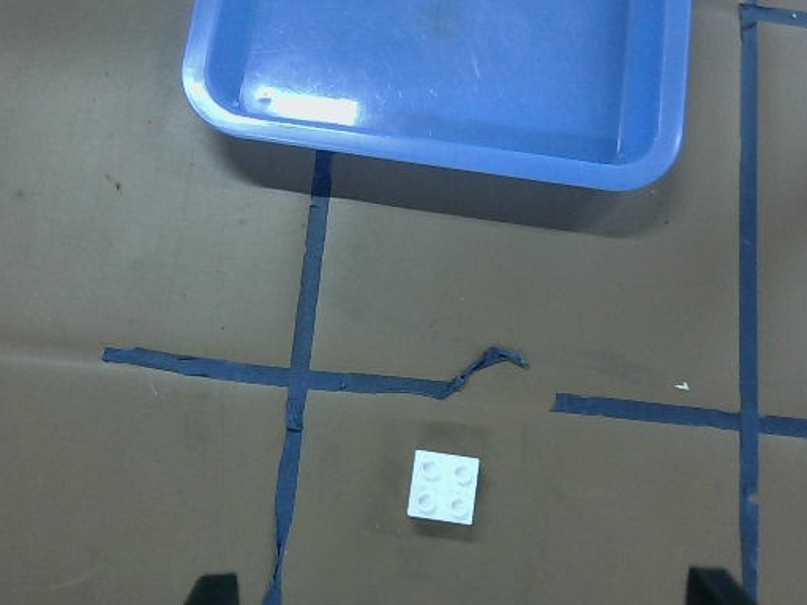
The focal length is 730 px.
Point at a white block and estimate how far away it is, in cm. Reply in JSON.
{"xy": [444, 479], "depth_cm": 35.6}
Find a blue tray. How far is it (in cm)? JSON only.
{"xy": [507, 60], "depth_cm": 42.0}
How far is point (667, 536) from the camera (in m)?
0.37
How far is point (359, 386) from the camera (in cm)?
38.2
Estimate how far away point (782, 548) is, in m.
0.37
